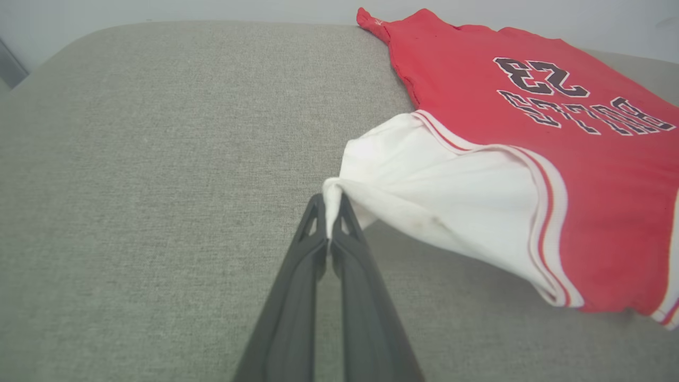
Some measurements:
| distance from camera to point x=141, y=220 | 160 mm. |
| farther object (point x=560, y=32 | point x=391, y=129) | Point x=560, y=32. |
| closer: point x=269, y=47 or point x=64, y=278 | Point x=64, y=278. |
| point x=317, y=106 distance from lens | 228 mm. |
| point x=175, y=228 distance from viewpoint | 159 mm. |
